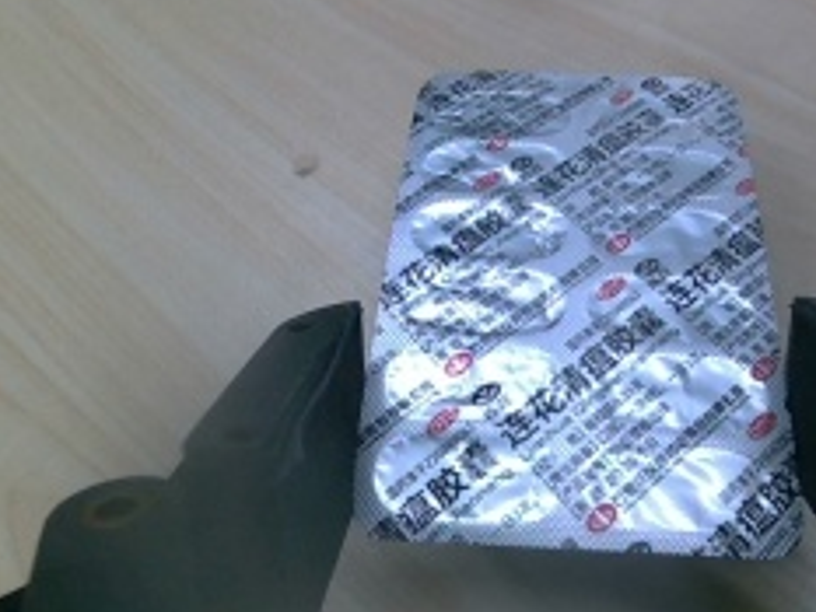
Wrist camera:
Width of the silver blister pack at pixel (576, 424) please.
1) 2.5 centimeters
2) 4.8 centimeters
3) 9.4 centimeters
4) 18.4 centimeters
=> 2)
